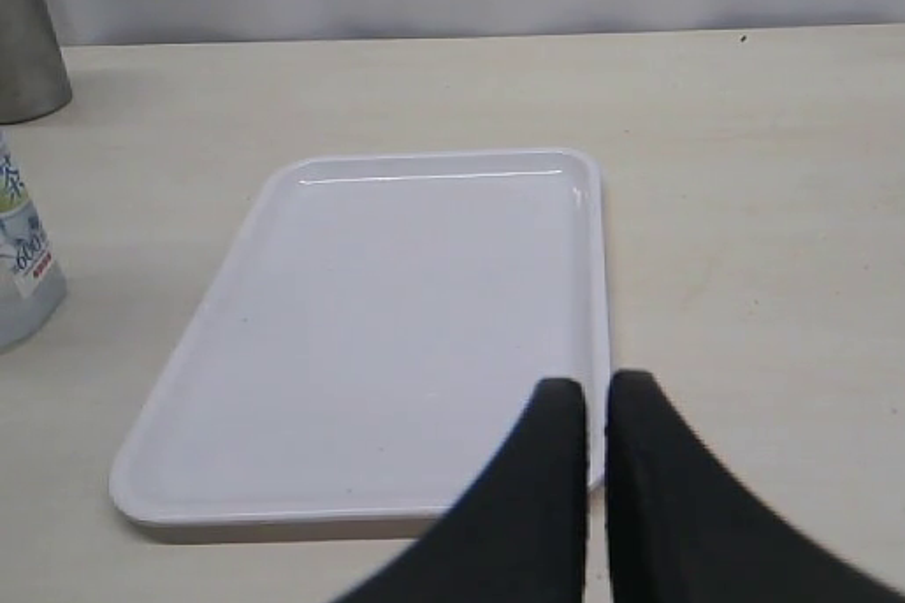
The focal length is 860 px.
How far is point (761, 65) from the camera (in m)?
0.671
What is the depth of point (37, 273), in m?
0.431
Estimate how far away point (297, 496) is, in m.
0.341
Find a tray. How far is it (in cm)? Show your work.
Location: (383, 315)
Edge pixels: (178, 347), (607, 328)
Apparent size = sqrt((607 - 178)^2 + (347 - 328)^2) = 429 px
True size ≈ 19.6 cm
Distance from the camera = focal length * true size / apparent size = 860 * 19.6 / 429 = 39.3 cm
